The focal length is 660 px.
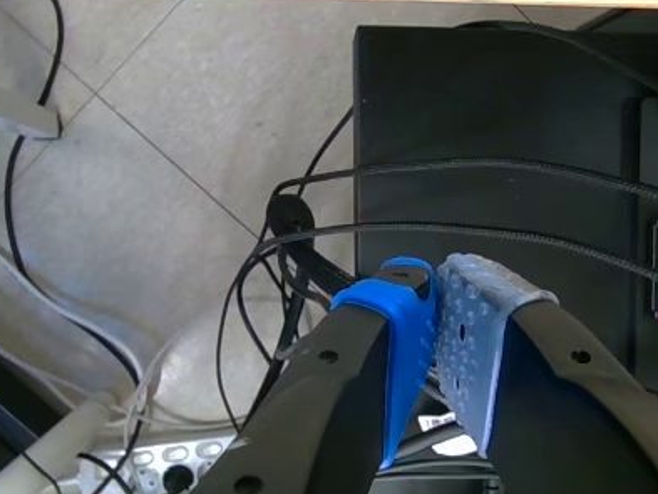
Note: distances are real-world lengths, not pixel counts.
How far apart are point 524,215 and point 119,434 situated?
668 mm

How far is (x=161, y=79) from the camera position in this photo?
0.848m

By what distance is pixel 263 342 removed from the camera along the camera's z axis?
860mm

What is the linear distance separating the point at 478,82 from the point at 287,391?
1.040 feet

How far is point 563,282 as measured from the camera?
37.7 centimetres

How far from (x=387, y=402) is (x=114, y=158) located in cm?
81.2

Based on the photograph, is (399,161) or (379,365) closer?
(379,365)

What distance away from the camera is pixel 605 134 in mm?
369

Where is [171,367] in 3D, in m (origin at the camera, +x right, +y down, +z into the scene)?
(-0.204, 0.158, 0.876)

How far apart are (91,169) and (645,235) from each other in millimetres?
691

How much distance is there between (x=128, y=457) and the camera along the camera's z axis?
84.1cm

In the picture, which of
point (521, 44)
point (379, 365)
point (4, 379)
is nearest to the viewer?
point (379, 365)

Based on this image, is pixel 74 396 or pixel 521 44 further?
pixel 74 396

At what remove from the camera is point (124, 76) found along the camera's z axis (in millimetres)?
847

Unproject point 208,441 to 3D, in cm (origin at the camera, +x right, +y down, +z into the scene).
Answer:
(-15.2, 24.8, 84.9)

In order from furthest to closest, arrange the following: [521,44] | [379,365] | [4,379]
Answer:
[4,379]
[521,44]
[379,365]

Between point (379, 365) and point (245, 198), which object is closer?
point (379, 365)

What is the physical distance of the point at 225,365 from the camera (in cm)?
87.3

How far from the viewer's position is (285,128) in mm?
855

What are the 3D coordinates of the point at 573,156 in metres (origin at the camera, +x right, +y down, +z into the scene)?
(0.141, -0.052, 0.370)

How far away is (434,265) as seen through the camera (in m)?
0.372

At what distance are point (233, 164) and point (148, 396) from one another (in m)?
0.322

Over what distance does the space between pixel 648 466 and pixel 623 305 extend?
344mm
